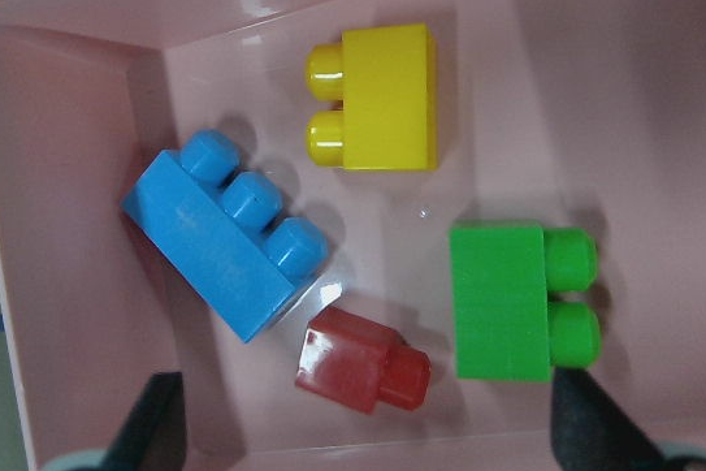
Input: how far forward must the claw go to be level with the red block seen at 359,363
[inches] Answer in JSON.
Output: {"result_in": 4.3}
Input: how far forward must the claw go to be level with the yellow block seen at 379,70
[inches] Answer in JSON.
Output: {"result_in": 4.4}
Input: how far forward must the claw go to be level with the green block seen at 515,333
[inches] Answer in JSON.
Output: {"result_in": 3.4}
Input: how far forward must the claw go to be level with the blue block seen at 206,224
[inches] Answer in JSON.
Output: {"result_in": 5.0}
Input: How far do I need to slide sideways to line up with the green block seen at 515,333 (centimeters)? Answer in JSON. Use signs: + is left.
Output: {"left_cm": -6.8}
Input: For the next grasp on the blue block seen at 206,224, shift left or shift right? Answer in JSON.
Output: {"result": "left"}
